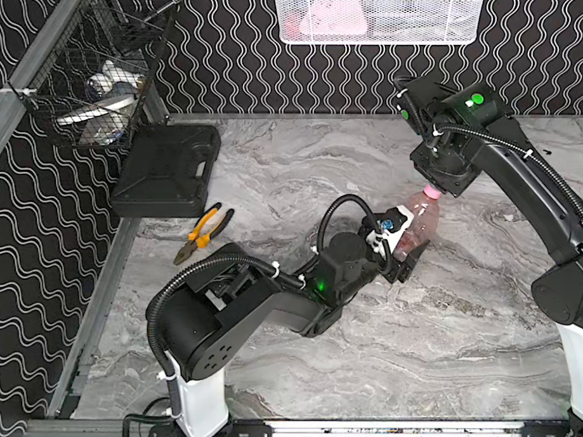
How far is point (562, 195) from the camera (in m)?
0.538
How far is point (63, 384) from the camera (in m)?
0.872
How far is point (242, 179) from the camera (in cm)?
111.0
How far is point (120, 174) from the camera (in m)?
1.049
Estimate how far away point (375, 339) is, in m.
0.878
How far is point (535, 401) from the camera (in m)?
0.812
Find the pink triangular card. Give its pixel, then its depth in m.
(337, 10), 0.899 m
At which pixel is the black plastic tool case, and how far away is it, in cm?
(163, 169), 105.8 cm
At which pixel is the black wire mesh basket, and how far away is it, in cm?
(88, 88), 86.0 cm
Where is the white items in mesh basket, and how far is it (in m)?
(104, 117), 0.751 m
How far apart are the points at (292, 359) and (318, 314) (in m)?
0.224
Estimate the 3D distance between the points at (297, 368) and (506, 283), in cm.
43.6
